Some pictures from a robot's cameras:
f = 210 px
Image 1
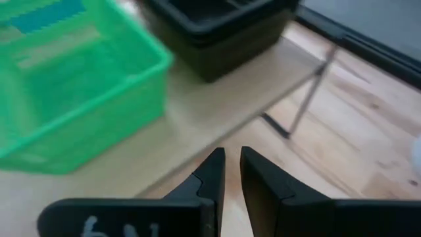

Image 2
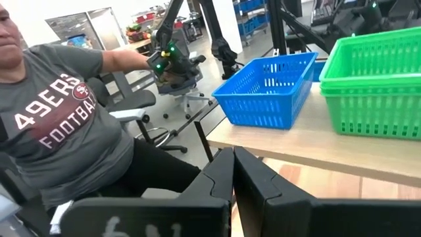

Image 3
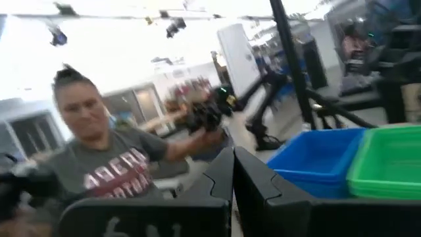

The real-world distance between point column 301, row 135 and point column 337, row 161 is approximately 77 millimeters.
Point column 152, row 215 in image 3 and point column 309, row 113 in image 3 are 837 millimeters apart.
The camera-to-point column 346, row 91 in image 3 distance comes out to 1278 millimeters.
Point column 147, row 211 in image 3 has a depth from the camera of 35 millimeters.
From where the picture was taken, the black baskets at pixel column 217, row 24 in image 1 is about 138 millimeters away.
